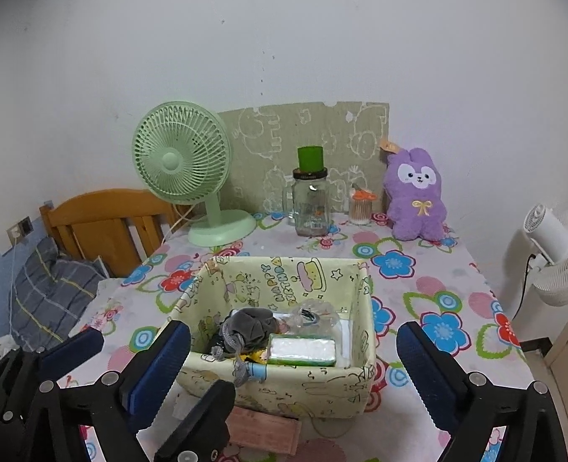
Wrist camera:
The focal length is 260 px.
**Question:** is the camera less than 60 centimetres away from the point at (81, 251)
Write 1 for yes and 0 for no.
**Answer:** 0

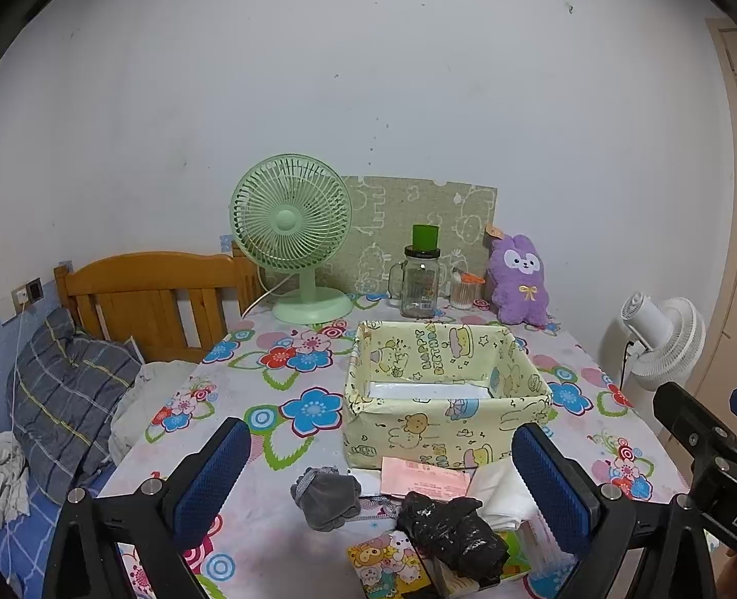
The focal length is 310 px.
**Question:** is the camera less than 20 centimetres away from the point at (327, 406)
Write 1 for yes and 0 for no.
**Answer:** 0

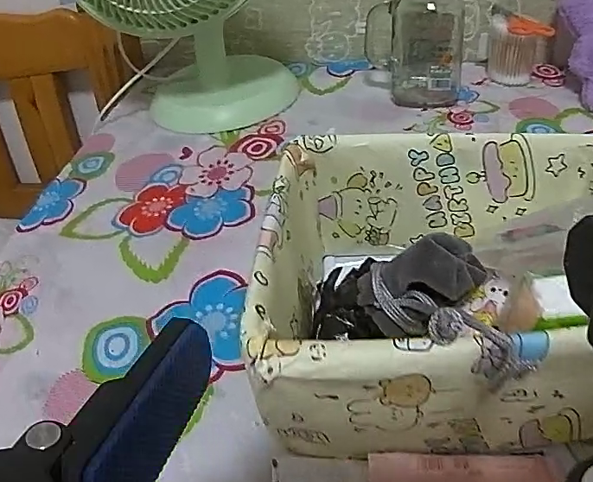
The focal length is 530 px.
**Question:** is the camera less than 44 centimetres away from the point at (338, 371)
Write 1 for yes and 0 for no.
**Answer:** 1

